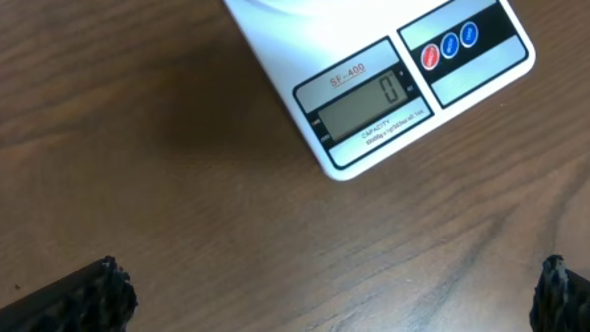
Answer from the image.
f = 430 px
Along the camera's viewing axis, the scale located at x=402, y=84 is 24.9 cm out.
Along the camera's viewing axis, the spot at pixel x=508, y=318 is 24.5 cm out.
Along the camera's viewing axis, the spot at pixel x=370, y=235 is 25.6 cm out.
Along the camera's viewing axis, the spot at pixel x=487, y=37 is 24.9 cm out.
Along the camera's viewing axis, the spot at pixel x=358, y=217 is 25.8 cm out.
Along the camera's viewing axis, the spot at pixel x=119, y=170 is 26.9 cm out.
